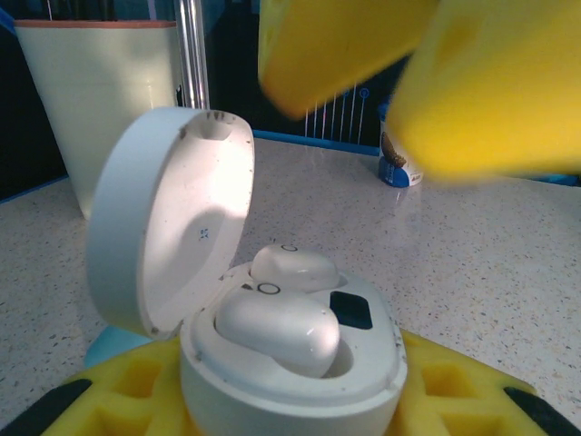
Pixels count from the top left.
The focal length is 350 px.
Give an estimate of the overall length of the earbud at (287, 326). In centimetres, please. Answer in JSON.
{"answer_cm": 2.0}
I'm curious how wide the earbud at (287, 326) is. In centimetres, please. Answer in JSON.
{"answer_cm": 1.1}
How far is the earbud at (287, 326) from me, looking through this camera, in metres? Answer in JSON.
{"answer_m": 0.053}
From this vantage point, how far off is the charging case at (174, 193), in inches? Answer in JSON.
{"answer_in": 2.7}
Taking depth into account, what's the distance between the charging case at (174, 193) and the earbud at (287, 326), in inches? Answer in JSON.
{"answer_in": 1.3}
